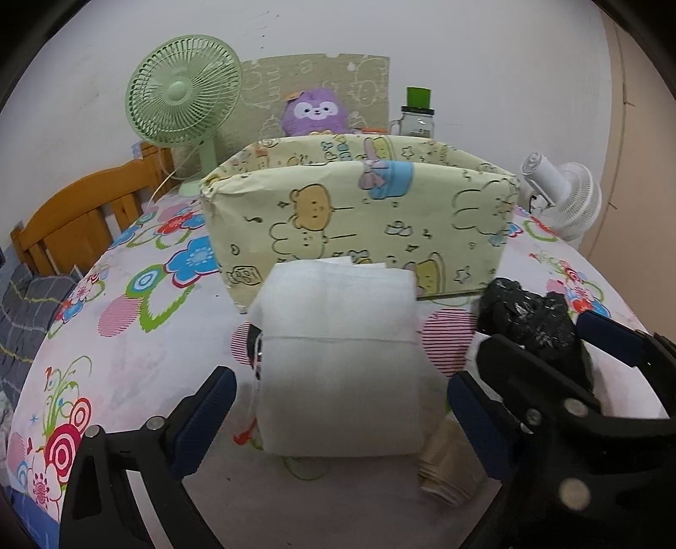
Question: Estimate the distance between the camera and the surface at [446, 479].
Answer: ~3 inches.

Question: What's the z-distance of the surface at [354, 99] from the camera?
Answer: ~19 inches.

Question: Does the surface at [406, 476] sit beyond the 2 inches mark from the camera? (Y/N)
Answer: Y.

